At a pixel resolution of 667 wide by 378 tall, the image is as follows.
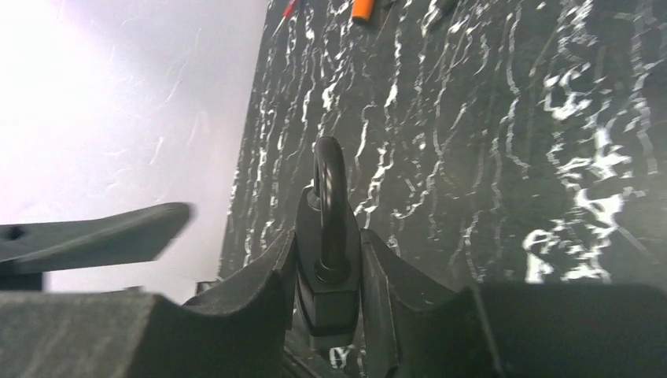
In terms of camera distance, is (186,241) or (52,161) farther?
(186,241)

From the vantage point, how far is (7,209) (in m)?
0.528

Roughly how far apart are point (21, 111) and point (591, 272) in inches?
29.67

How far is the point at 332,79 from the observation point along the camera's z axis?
0.509m

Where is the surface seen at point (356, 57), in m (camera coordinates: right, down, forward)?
(0.032, -0.189, 0.476)

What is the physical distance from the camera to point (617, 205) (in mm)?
243

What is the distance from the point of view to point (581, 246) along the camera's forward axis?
25.5cm

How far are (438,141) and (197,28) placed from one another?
0.567 metres

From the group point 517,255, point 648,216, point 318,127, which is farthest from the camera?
point 318,127

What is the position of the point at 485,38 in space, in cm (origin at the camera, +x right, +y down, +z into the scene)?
(15.1, -15.3, 33.6)

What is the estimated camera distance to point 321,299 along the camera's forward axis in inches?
4.59

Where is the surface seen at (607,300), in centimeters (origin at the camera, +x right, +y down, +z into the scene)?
(2.8, 1.1, 3.5)

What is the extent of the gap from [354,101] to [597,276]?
13.07 inches

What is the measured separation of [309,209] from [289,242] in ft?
0.075

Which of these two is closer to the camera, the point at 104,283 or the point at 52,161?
the point at 52,161

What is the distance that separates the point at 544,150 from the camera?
283 millimetres

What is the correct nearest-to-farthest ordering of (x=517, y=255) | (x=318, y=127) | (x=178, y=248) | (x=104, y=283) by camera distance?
(x=517, y=255)
(x=318, y=127)
(x=104, y=283)
(x=178, y=248)

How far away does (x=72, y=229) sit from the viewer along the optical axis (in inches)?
6.05

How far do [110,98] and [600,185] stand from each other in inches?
27.78

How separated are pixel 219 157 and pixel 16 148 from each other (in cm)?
32.4

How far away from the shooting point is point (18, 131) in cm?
52.6

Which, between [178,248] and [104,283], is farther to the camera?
[178,248]

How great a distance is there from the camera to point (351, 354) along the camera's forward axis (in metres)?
0.407
